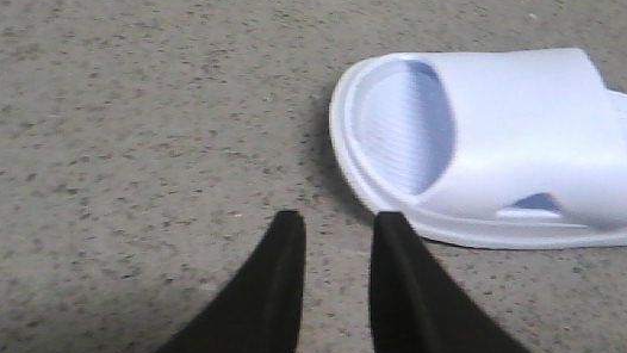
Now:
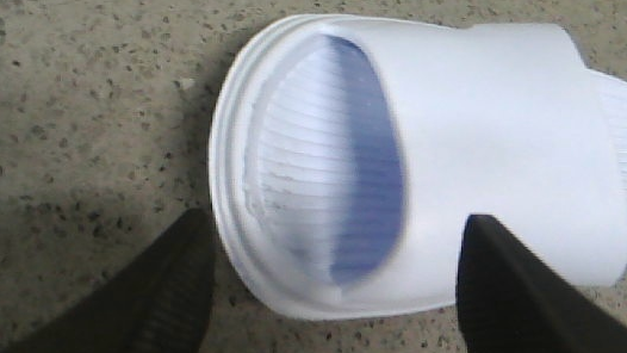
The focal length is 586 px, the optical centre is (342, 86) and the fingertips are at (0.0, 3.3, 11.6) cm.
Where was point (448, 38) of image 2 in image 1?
[491, 58]
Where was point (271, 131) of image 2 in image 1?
[369, 110]
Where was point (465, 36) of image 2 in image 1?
[503, 57]
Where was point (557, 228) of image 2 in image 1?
[566, 164]
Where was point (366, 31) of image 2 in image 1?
[432, 55]
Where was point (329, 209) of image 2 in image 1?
[410, 154]
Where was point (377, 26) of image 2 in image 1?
[440, 54]
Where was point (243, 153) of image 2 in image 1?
[351, 109]
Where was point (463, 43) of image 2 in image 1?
[501, 60]
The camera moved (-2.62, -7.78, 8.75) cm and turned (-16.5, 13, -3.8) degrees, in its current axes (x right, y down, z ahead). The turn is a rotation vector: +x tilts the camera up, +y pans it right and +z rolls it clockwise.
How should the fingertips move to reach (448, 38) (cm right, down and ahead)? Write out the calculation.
Match in image 1: (491, 58)
Lens distortion: small
Without the rotation = (491, 58) rotated by (16.5, -13, 3.8) degrees = (366, -109)
Shift in y = -109 - 38 = -147 px
Pixels from centre = -109 - 86 = -195 px
Depth = (focal length * move down - pixels from centre * move ahead) / shift = (586 * (-7.78) - (-195) * 8.75) / (-147) = (-4559.08 - (-1706.25)) / (-147) = -2852.83 / (-147) = 19.4 cm
Right of the camera = (x - centre x) * depth / focal length = (448 - 342) * 19.4 / 586 = 3.5 cm
Down from the camera = (y - centre y) * depth / focal length = (38 - 86) * 19.4 / 586 = -1.6 cm
From the fingertips = (right, down, depth) - fingertips = (3.5, -1.6, 19.4) - (0.0, 3.3, 11.6) = (3.5, -4.9, 7.8) cm
Between the fingers? no
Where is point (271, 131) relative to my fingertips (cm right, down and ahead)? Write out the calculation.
Match in image 1: (369, 110)
Lens distortion: small
Without the rotation = (369, 110) rotated by (16.5, -13, 3.8) degrees = (237, -66)
Shift in y = -66 - 131 = -197 px
Pixels from centre = -66 - 86 = -152 px
Depth = (focal length * move down - pixels from centre * move ahead) / shift = (586 * (-7.78) - (-152) * 8.75) / (-197) = (-4559.08 - (-1330)) / (-197) = -3229.08 / (-197) = 16.4 cm
Right of the camera = (x - centre x) * depth / focal length = (271 - 342) * 16.4 / 586 = -2.0 cm
Down from the camera = (y - centre y) * depth / focal length = (131 - 86) * 16.4 / 586 = 1.3 cm
From the fingertips = (right, down, depth) - fingertips = (-2.0, 1.3, 16.4) - (0.0, 3.3, 11.6) = (-2.0, -2.0, 4.8) cm
Between the fingers? no
